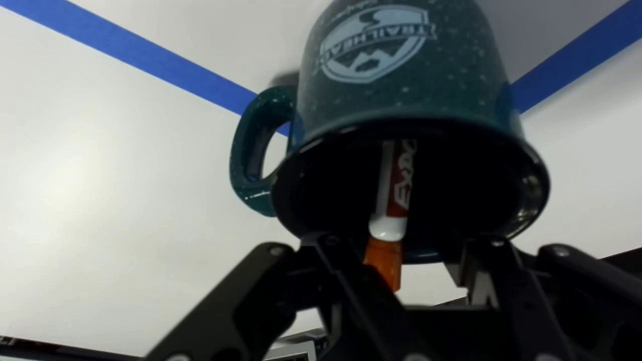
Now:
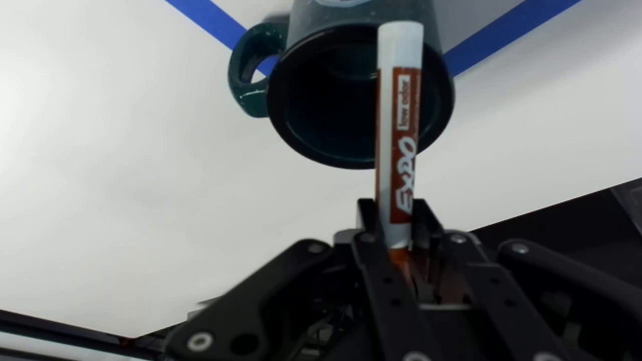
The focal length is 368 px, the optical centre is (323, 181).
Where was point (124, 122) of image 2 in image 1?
[150, 196]
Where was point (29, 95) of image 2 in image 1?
[54, 183]
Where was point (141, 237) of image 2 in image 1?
[194, 290]
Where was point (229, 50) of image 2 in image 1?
[241, 117]
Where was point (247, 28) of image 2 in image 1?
[254, 92]
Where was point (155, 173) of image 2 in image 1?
[193, 237]
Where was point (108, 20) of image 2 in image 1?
[105, 105]
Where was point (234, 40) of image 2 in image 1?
[242, 107]
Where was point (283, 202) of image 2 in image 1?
hidden
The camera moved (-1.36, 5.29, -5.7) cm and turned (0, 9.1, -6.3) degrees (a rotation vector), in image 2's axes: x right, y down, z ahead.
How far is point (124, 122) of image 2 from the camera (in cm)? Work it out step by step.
Match in image 1: (150, 196)
Lens distortion: small
Without the rotation = (150, 196) rotated by (0, -9.1, 6.3) degrees = (72, 173)
Shift in x = 72 - 124 = -52 px
Pixels from centre = 72 - 323 = -251 px
Depth = (focal length * move right - pixels from centre * move ahead) / shift = (368 * (-1.36) - (-251) * (-5.7)) / (-52) = (-500.48 - 1430.7) / (-52) = -1931.18 / (-52) = 37.1 cm
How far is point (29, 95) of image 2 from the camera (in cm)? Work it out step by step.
Match in image 1: (54, 183)
Lens distortion: small
Without the rotation = (54, 183) rotated by (0, -9.1, 6.3) degrees = (-47, 146)
Shift in x = -47 - 29 = -76 px
Pixels from centre = -47 - 323 = -370 px
Depth = (focal length * move right - pixels from centre * move ahead) / shift = (368 * (-1.36) - (-370) * (-5.7)) / (-76) = (-500.48 - 2109) / (-76) = -2609.48 / (-76) = 34.3 cm
